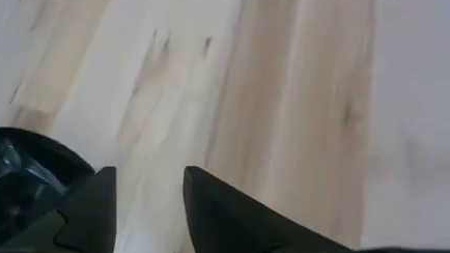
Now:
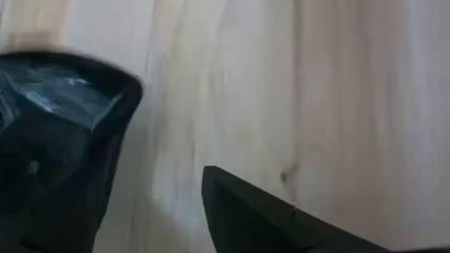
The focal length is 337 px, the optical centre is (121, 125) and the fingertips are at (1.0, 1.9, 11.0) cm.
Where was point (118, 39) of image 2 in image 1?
[93, 137]
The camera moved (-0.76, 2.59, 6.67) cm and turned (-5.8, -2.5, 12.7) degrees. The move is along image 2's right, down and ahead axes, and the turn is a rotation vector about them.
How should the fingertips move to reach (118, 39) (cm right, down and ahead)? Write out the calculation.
In image 1: (93, 137)
Lens distortion: small
Without the rotation = (93, 137) rotated by (5.8, 2.5, -12.7) degrees = (107, 107)
Parallax in y = 107 - 39 = 68 px
Pixels from centre = 107 - 125 = -18 px
Depth = (focal length * move down - pixels from centre * move ahead) / parallax = (337 * 2.59 - (-18) * 6.67) / 68 = (872.83 - (-120.06)) / 68 = 992.89 / 68 = 14.6 cm
Right of the camera = (x - centre x) * depth / focal length = (118 - 121) * 14.6 / 337 = -0.1 cm
Down from the camera = (y - centre y) * depth / focal length = (39 - 125) * 14.6 / 337 = -3.7 cm
From the fingertips = (right, down, depth) - fingertips = (-0.1, -3.7, 14.6) - (1.0, 1.9, 11.0) = (-1.1, -5.6, 3.6) cm
Between the fingers? no
